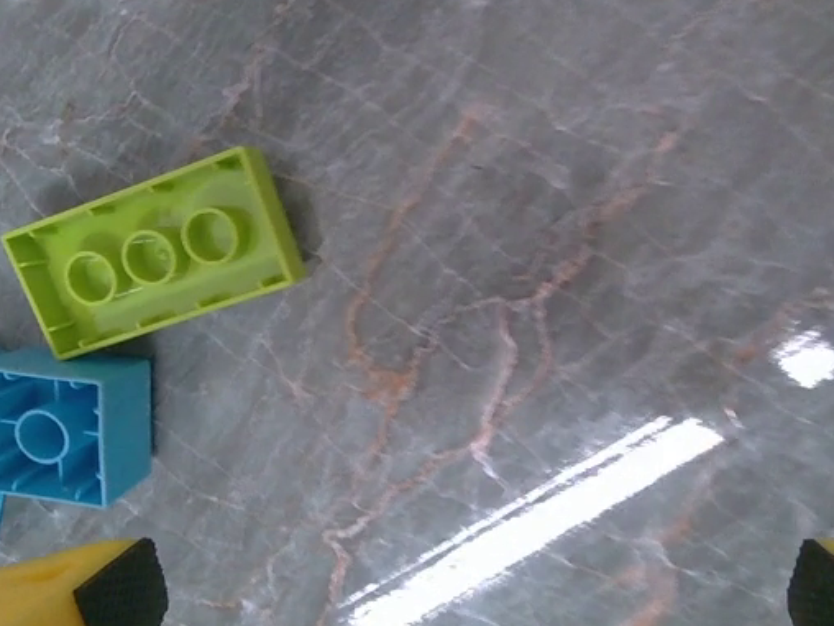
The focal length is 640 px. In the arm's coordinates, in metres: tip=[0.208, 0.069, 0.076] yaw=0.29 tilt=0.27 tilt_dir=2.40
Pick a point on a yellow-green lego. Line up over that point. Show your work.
Yellow-green lego: at (156, 253)
Spot straight below the gripper: (513, 409)
Gap right in the image ≈ -0.083 m
Gap up in the image ≈ 0.039 m
Image right, in the arm's axes = (cos(yaw), sin(yaw)) = (cos(0.29), sin(0.29)) = (0.958, 0.286)
Image up, in the arm's axes = (-sin(yaw), cos(yaw)) = (-0.286, 0.958)
Move = gap right × image right + gap up × image up = -0.083 × (0.958, 0.286) + 0.039 × (-0.286, 0.958) = (-0.091, 0.014) m
New position = tip + move = (0.208, 0.069) + (-0.091, 0.014) = (0.117, 0.083) m
Length of the move = √((-0.091)² + 0.014²) = 0.092 m
Lined up already (within 0.02 m)? 0.092 ≥ 0.02, so no
